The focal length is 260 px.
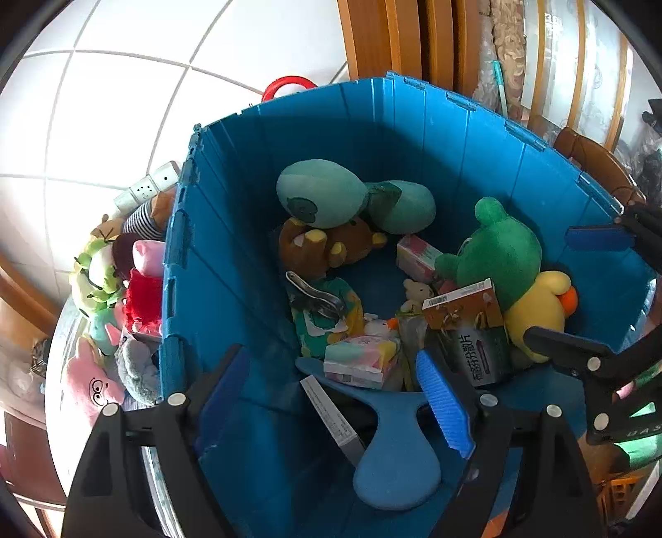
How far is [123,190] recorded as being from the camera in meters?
0.58

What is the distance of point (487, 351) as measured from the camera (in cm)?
25.5

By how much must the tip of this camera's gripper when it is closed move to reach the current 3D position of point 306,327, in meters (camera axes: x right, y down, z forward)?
(-0.037, 0.038, 0.259)

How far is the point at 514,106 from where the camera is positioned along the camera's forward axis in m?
0.68

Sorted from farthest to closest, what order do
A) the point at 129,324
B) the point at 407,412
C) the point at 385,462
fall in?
1. the point at 129,324
2. the point at 407,412
3. the point at 385,462

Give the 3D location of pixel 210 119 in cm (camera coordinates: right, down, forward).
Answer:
(-35.4, -47.2, 57.9)

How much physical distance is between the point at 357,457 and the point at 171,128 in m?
0.85

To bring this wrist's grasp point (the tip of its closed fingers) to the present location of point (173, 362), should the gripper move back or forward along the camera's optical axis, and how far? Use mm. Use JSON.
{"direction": "back", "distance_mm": 23}

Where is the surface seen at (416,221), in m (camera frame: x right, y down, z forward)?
(0.139, -0.096, 0.392)

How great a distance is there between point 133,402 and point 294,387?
1.468 ft

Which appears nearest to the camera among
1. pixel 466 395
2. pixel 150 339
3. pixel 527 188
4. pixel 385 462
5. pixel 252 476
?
pixel 466 395

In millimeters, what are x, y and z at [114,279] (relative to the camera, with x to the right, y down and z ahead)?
(-475, -2, 409)

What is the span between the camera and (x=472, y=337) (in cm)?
25.6

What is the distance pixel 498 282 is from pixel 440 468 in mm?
203

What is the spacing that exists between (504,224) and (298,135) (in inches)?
15.82

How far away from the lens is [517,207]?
262mm

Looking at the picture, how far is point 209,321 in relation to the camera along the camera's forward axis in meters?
0.16

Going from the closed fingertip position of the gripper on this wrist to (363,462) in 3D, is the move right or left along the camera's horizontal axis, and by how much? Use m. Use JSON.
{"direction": "right", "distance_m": 0.021}

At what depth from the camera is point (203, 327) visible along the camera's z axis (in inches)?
5.79

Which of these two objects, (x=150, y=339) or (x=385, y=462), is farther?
(x=150, y=339)

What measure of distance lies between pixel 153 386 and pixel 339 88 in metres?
0.68

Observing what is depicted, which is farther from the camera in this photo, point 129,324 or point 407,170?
point 407,170

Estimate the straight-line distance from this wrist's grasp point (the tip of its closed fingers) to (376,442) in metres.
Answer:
0.09

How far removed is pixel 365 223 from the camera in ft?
1.50

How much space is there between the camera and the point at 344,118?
44.7cm
